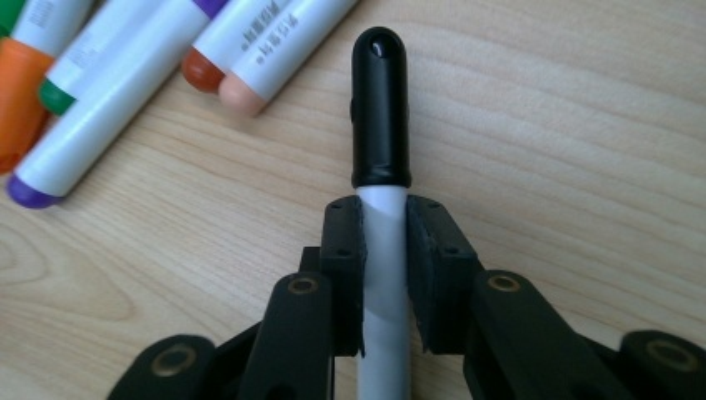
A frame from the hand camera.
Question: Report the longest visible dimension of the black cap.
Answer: 3.8 cm

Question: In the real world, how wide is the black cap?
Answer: 1.4 cm

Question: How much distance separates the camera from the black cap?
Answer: 8.7 cm

